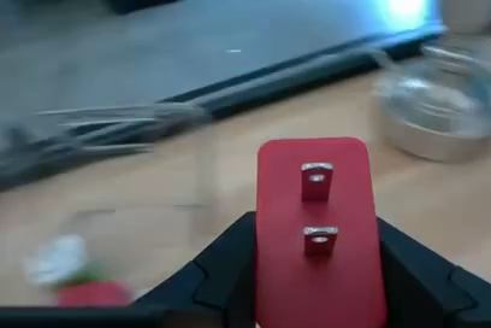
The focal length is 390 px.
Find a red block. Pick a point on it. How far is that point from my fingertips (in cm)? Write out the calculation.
Where the fingertips would meet: pixel (309, 231), depth: about 11.0 cm
Red block: pixel (318, 232), depth: about 7.8 cm
Ahead = object depth - fingertip depth = 7.8 - 11.0 = -3.2 cm
Right of the fingertips: about -0.1 cm
Down from the fingertips: about -0.5 cm
Total distance = sqrt(ahead^2 + right^2 + down^2) = sqrt((-3.2)^2 + (-0.1)^2 + (-0.5)^2) = 3.2 cm
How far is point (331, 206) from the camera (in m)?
0.091
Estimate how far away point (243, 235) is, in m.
0.089
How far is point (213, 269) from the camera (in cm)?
7.2
